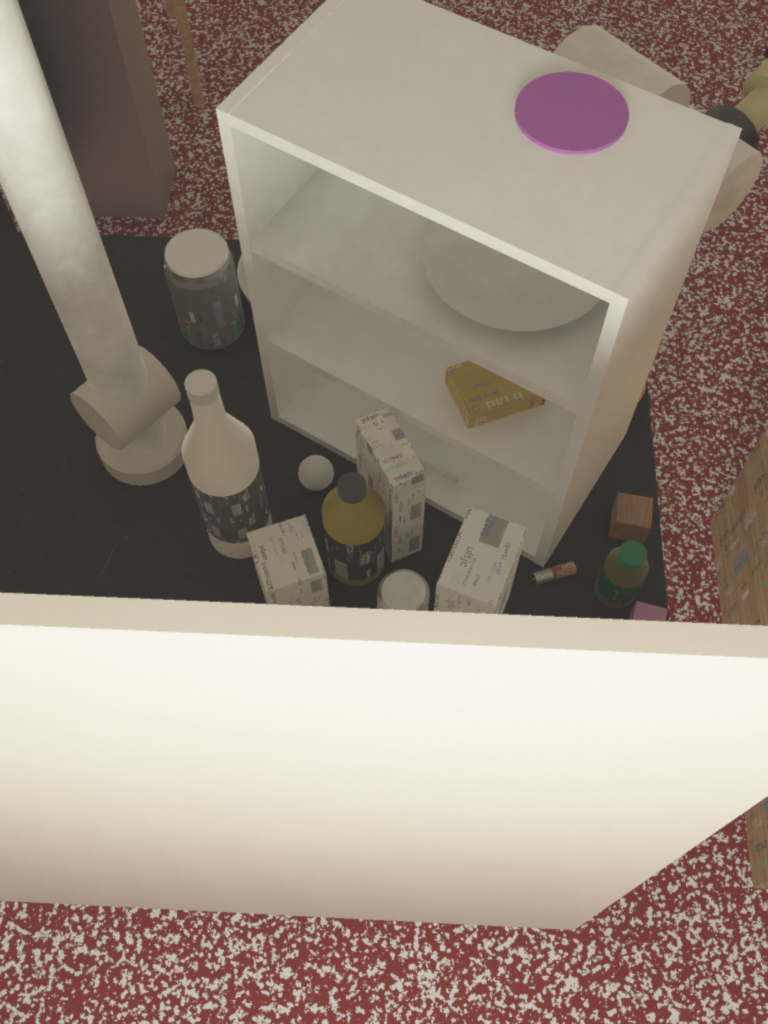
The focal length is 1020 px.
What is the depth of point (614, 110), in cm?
86.6
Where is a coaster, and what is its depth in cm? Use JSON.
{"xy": [571, 113], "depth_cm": 86.4}
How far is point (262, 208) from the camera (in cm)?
99.7
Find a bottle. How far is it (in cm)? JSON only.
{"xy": [223, 469], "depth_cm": 103.2}
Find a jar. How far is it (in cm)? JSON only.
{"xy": [204, 288], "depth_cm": 123.5}
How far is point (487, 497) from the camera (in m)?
1.225
